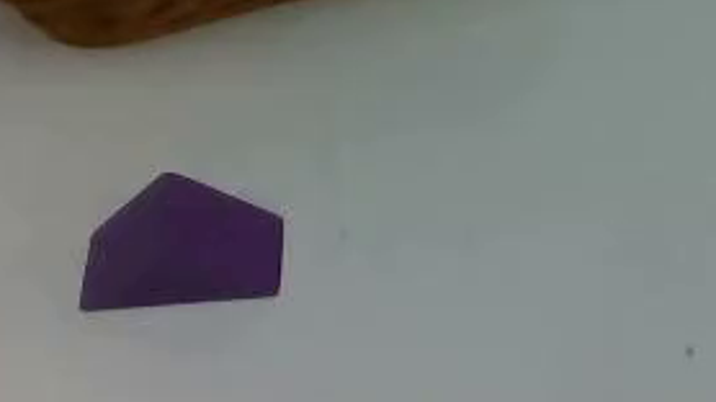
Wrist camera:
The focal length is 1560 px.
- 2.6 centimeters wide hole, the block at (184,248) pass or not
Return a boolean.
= false
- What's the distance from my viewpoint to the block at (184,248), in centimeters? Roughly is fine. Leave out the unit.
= 48
